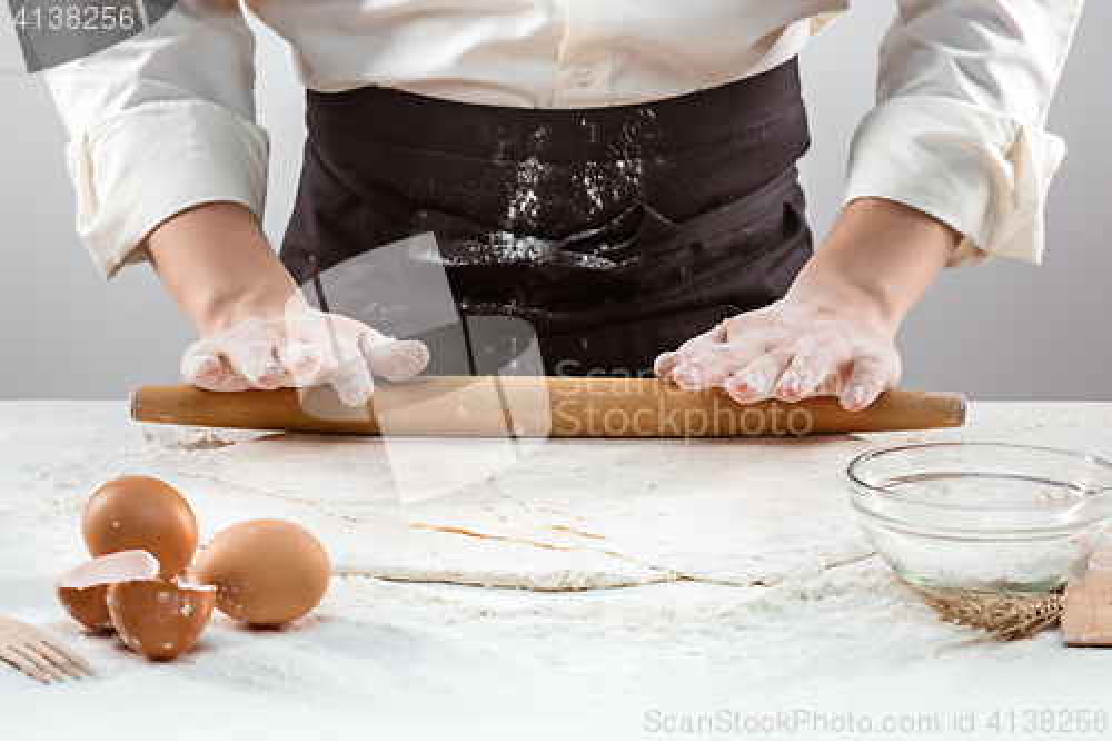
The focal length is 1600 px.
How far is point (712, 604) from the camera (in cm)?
69.7
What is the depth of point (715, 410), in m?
0.913
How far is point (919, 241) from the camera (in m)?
1.003
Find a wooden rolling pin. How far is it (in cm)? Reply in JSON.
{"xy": [539, 410], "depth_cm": 91.9}
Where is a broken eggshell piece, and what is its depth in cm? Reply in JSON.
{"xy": [161, 615], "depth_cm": 64.1}
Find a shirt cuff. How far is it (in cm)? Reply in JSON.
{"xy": [959, 172], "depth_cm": 100.2}
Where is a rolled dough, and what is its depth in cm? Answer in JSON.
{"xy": [541, 510], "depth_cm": 80.8}
